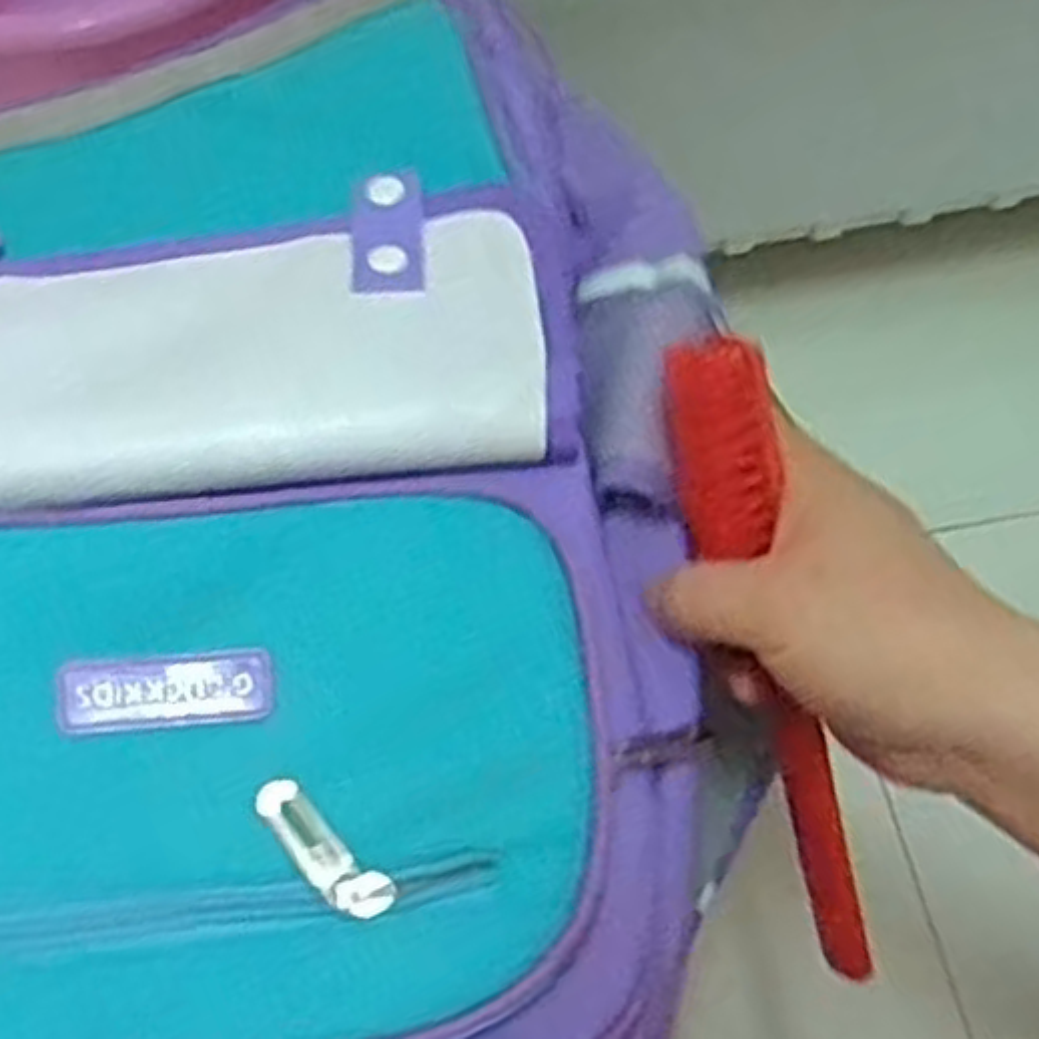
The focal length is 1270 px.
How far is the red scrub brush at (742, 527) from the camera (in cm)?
40.0
